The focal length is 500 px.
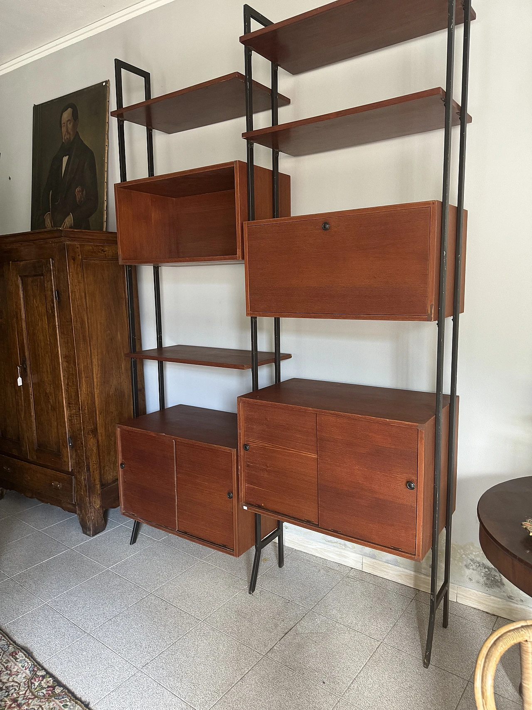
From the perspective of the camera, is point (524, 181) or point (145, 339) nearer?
point (524, 181)

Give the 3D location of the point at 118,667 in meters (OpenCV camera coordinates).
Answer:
(-0.53, 1.12, 1.79)

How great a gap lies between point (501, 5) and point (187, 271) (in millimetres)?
1784

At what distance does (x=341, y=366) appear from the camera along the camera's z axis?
2293mm

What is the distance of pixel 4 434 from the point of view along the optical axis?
3.19m

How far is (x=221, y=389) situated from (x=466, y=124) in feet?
5.50

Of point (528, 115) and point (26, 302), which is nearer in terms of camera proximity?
point (528, 115)

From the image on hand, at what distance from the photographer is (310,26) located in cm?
179

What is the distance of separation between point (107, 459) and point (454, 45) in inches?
100

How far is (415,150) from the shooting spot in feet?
6.60

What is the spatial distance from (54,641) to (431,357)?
186cm

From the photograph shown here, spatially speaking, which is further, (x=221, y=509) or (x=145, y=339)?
(x=145, y=339)

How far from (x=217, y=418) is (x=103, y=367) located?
2.40 ft

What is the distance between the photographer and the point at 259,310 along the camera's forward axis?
1997mm

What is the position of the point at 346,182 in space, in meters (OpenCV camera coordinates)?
(0.35, -0.76, 2.19)

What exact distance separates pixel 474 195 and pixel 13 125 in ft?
10.5

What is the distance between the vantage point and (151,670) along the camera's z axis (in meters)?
1.78

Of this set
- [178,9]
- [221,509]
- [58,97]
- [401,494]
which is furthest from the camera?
[58,97]

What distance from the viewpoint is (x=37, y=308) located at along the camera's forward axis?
278 centimetres

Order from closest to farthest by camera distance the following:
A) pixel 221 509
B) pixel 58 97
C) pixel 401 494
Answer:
1. pixel 401 494
2. pixel 221 509
3. pixel 58 97

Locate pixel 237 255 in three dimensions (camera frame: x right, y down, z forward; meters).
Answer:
(-0.11, -0.41, 2.03)

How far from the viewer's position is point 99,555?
2551mm

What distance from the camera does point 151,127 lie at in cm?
266
